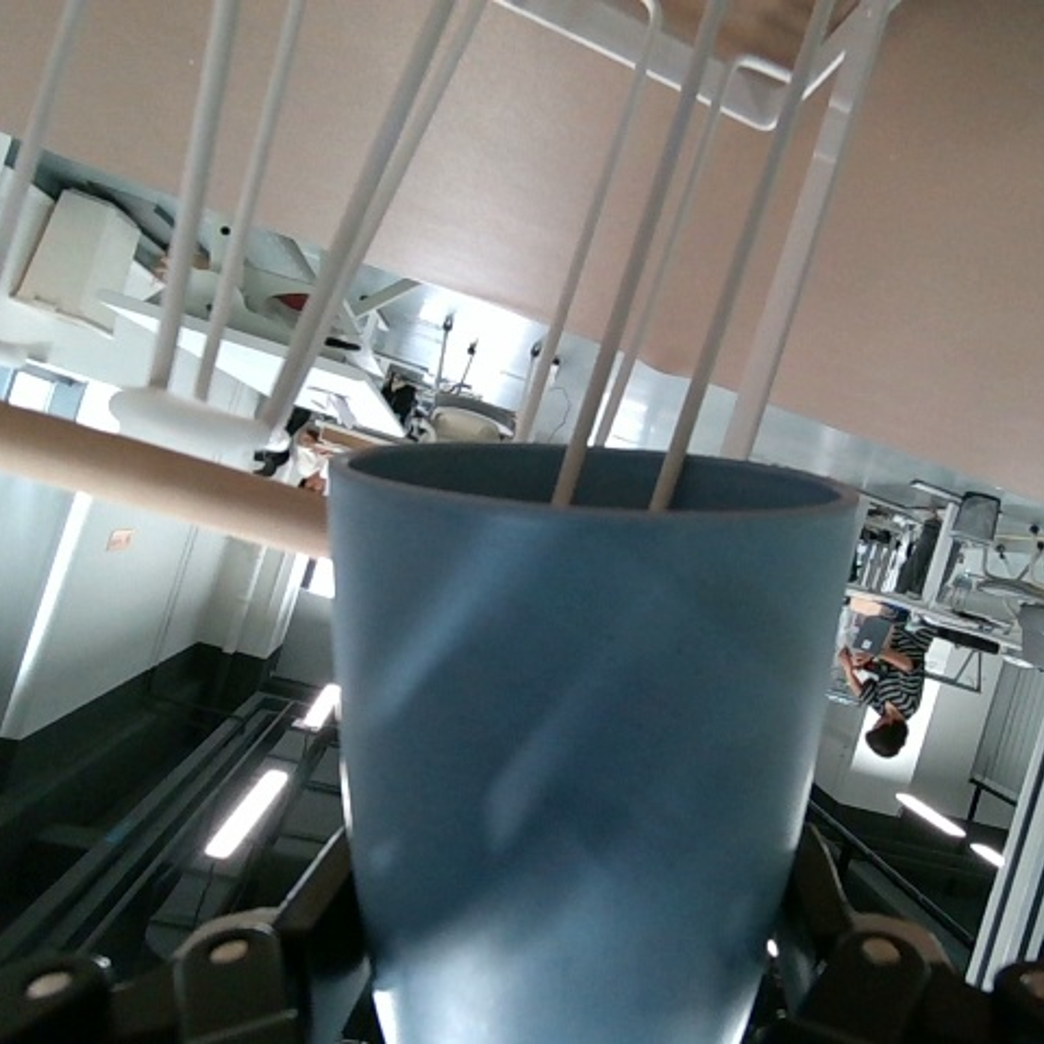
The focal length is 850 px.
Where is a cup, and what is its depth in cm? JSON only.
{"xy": [586, 718], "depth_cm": 10.0}
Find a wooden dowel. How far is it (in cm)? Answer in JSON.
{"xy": [129, 468], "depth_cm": 15.8}
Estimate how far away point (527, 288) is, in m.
0.588
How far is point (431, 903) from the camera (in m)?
0.110
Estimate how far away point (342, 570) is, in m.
0.111
